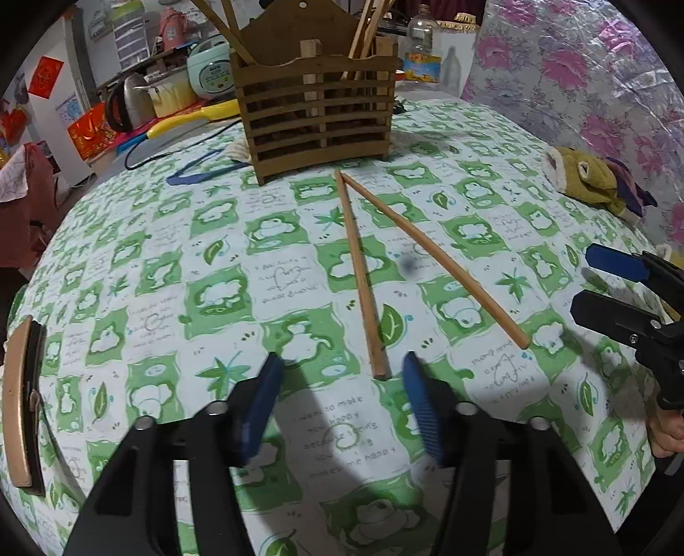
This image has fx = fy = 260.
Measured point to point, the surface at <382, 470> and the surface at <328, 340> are 69 mm apart.
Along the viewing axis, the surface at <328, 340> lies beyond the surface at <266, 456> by 35 mm.
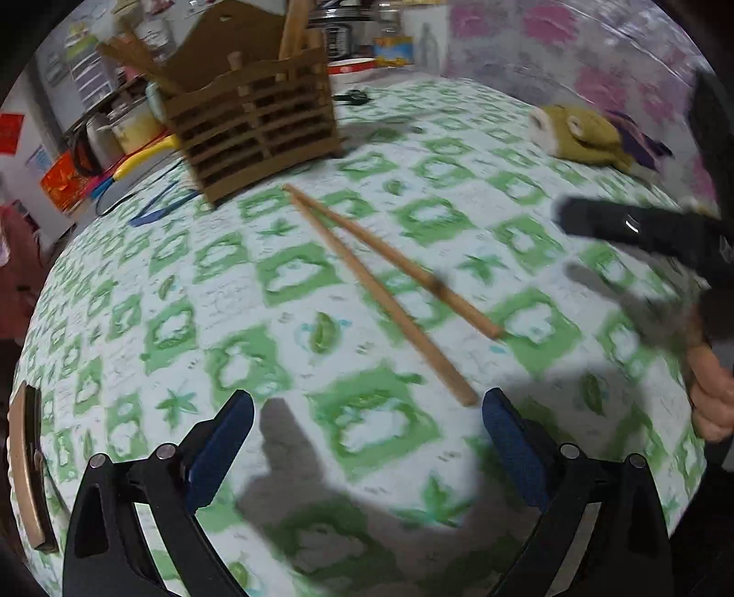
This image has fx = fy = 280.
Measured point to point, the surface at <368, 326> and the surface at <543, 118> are 322 mm apart.
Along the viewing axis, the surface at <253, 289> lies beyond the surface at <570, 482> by 107 mm.
